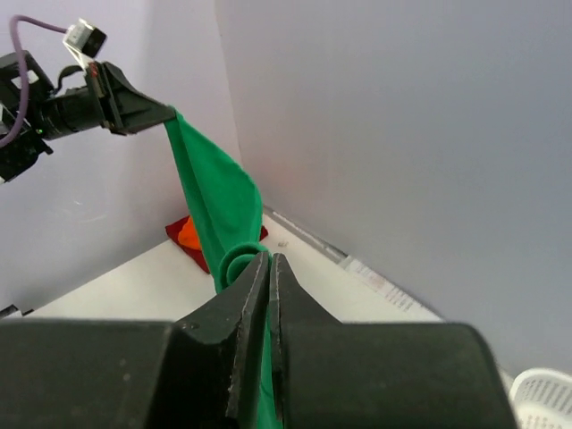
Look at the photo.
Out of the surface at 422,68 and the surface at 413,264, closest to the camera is the surface at 422,68.
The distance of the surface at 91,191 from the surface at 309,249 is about 599mm.
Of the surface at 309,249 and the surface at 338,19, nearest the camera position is the surface at 338,19.
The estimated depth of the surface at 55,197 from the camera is 848mm.
